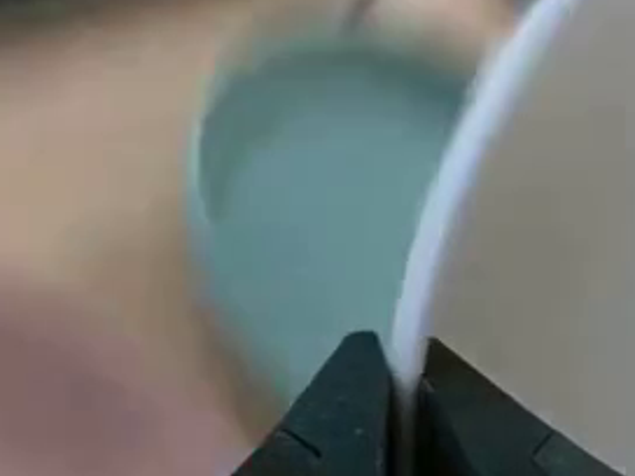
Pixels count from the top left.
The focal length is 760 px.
Prompt: Find the depth of the spot at (419, 411). Answer in millimetres.
Response: Around 85 millimetres

Prompt: What depth would a depth sensor at the camera report for the spot at (64, 225), in millimetres?
Response: Around 215 millimetres

Prompt: Relative to the camera, is the spot at (87, 47) farther off than the spot at (568, 236)? Yes or no?
Response: Yes

Prompt: Not the pixel distance, the real one: how far is the spot at (344, 75) from the spot at (528, 122), in millimetres?
Response: Around 205 millimetres

Prompt: Tell me the distance between the camera and the spot at (344, 75). Answer in millimetres.
Response: Around 305 millimetres

Prompt: Could you figure out which of the spot at (318, 143) and the spot at (528, 122) is farther away?
Response: The spot at (318, 143)

Prompt: Can you estimate how far the spot at (419, 411) is from the spot at (87, 47), in millimetres?
Response: Around 252 millimetres

